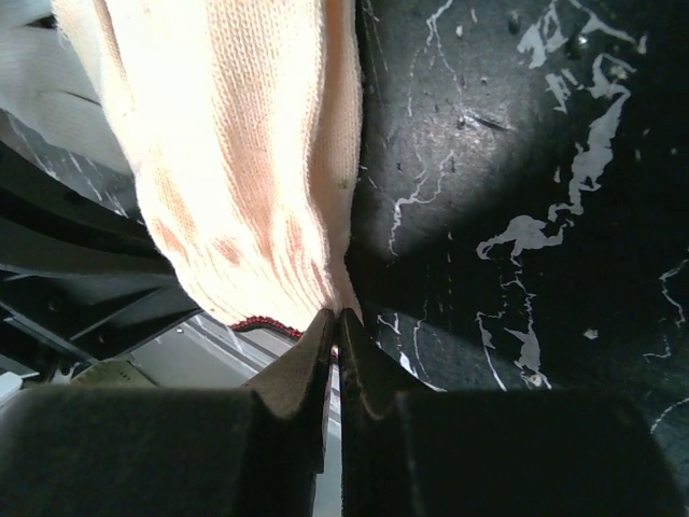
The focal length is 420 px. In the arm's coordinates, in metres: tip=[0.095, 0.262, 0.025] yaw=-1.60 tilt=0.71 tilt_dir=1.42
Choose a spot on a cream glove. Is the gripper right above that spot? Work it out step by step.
Cream glove: at (230, 97)
Where the gripper would land: (364, 294)
Error right in the picture ≈ -0.031 m
Error up in the picture ≈ 0.073 m
Picture right, in the arm's axes = (cos(yaw), sin(yaw)) = (cos(-1.60), sin(-1.60)) = (-0.029, -1.000)
Picture up, in the arm's axes = (-sin(yaw), cos(yaw)) = (1.000, -0.029)
Move = error right · picture right + error up · picture up = -0.031 · (-0.029, -1.000) + 0.073 · (1.000, -0.029) = (0.074, 0.029) m
Target = tip + move = (0.095, 0.262) + (0.074, 0.029) = (0.169, 0.291) m
Length of the move = √(0.074² + 0.029²) = 0.079 m
Lined up (within 0.02 m)? 0.079 ≥ 0.02, so no
